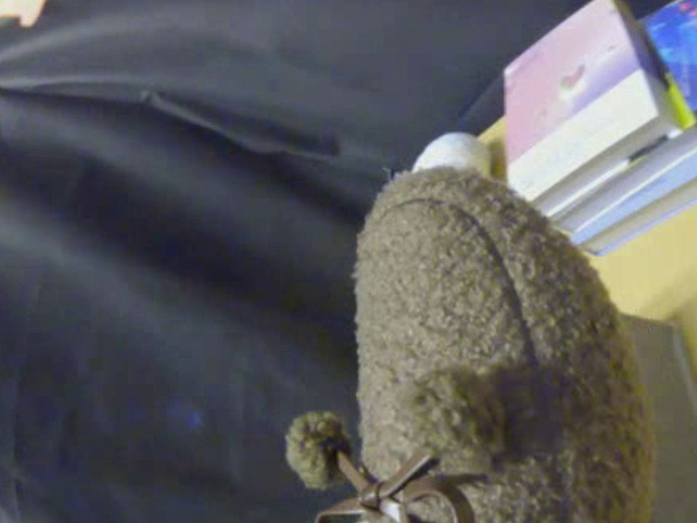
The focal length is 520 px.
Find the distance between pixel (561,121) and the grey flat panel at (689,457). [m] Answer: Just about 0.323 metres.
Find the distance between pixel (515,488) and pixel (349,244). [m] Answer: Just about 0.866 metres.
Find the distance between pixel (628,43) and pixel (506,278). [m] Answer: Just about 0.384 metres.
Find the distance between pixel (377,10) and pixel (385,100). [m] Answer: Just about 0.201 metres.
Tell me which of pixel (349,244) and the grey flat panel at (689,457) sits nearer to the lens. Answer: The grey flat panel at (689,457), it seems.
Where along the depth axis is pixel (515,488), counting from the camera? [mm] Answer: It's about 91 millimetres away.
